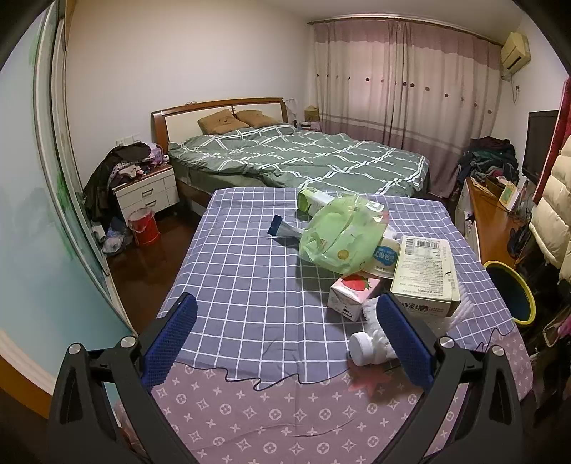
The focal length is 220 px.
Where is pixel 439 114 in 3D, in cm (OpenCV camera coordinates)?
(205.2, -159.5, 200.2)

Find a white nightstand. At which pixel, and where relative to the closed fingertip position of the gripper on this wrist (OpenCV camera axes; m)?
(146, 189), offset (-1.176, -0.430, 1.474)

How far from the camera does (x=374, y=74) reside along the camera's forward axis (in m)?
2.325

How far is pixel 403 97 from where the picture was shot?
7.271 feet

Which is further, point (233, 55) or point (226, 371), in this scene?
point (233, 55)

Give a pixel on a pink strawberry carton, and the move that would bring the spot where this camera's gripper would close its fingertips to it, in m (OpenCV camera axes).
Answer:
(352,294), offset (0.086, 0.040, 0.128)

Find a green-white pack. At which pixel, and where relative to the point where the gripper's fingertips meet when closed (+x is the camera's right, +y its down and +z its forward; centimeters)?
[314,200], offset (6.7, -11.0, 33.1)

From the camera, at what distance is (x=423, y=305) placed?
0.189 metres

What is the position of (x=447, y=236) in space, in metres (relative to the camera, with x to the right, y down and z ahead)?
(0.405, 0.001, 0.431)

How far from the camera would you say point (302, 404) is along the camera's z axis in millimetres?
180

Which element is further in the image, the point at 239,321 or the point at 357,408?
the point at 239,321

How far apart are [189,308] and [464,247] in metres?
0.560

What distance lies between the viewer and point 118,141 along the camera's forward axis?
1.516 m

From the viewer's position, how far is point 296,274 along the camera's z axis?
347 mm

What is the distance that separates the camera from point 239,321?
0.896 ft

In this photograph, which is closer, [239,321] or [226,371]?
[226,371]

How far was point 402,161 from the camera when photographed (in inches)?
63.11

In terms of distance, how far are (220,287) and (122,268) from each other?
1546 millimetres

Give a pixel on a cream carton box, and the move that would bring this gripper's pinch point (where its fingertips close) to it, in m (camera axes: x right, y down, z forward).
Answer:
[425,275], offset (0.163, 0.011, 0.080)

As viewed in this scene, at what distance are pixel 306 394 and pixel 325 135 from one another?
8.413 ft

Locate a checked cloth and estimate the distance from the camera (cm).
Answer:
(250, 271), 35.1 cm

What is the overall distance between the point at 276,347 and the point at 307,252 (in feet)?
0.492

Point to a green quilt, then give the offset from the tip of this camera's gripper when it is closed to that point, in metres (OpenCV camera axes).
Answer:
[303,157], offset (0.150, -0.599, 1.389)
